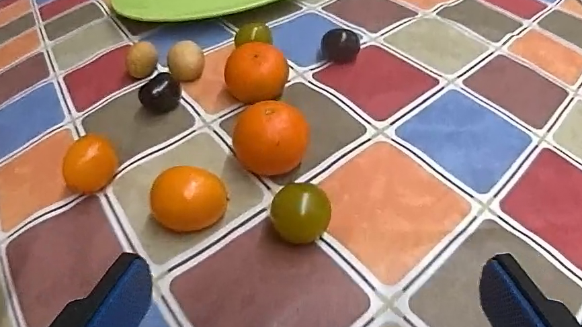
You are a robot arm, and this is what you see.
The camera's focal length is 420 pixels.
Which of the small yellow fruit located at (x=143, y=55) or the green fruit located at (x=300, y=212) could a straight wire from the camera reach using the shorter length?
The green fruit
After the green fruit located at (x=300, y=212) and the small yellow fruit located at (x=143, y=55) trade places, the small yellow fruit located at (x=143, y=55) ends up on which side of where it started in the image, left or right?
Right
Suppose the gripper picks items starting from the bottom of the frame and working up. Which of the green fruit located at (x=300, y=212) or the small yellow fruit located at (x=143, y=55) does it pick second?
The small yellow fruit
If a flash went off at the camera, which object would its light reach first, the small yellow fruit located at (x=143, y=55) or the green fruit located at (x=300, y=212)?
The green fruit
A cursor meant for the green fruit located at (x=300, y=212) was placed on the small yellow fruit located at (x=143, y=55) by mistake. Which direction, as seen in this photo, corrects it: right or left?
Right
